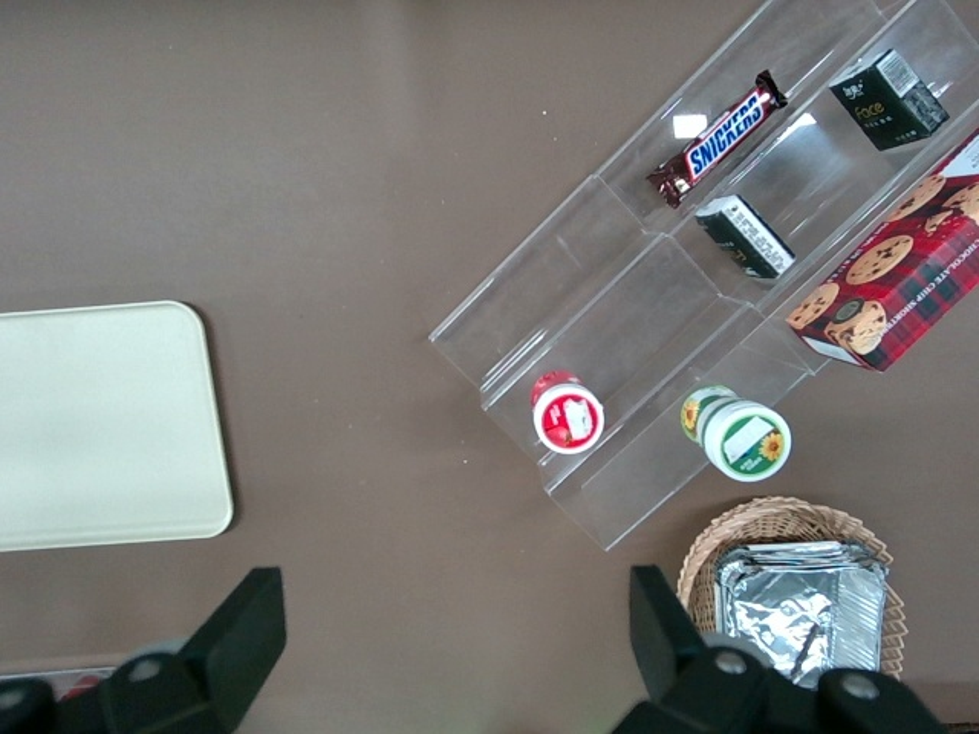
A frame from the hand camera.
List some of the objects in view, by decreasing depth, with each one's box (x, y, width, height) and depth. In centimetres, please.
round wicker basket: [678, 497, 229, 182]; 63.1 cm
clear plastic tray: [431, 0, 548, 549]; 60.4 cm
brown chocolate bar: [647, 70, 141, 138]; 50.6 cm
small black box: [694, 196, 100, 82]; 46.0 cm

